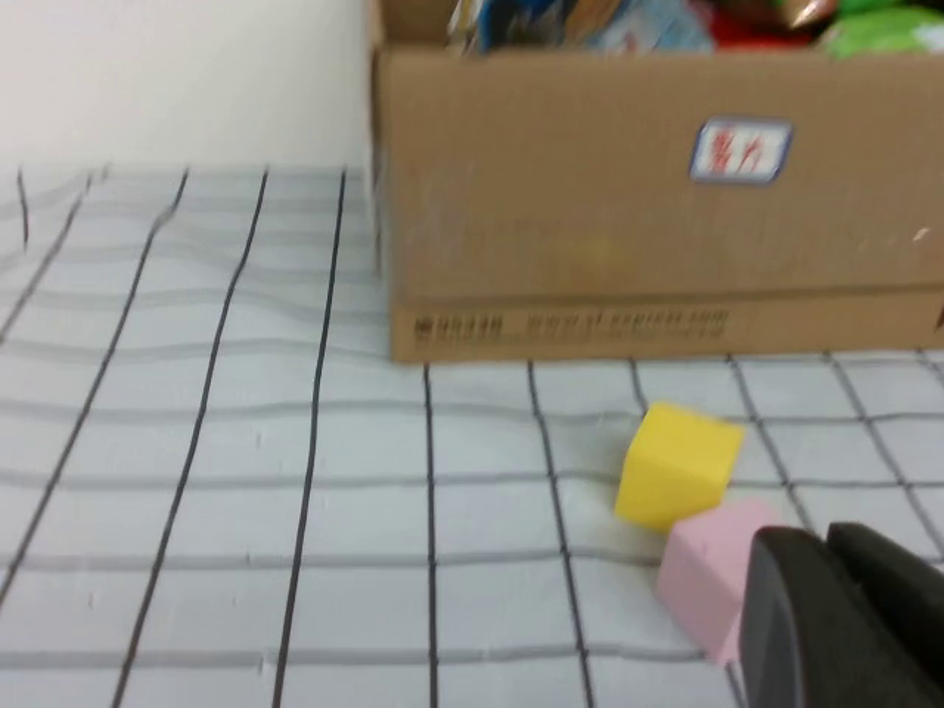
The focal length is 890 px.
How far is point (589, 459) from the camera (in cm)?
36.4
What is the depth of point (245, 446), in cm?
36.5
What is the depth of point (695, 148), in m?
0.351
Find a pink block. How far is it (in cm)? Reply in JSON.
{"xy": [716, 567], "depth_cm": 28.1}
